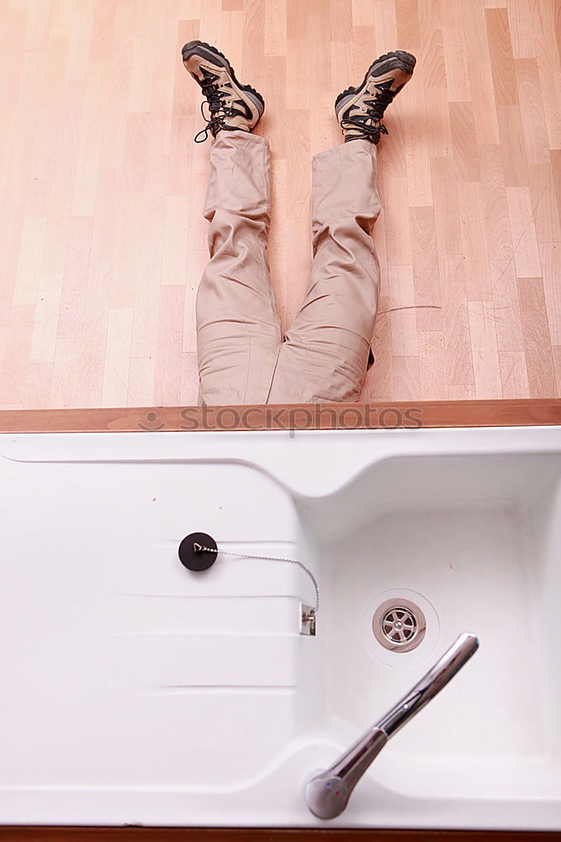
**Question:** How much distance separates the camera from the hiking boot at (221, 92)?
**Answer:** 2.50 metres

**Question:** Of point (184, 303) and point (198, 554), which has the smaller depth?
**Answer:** Point (198, 554)

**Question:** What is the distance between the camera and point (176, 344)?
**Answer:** 2.46 metres

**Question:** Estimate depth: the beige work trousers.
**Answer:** 2.25 metres

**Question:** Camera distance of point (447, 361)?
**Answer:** 2.41 metres

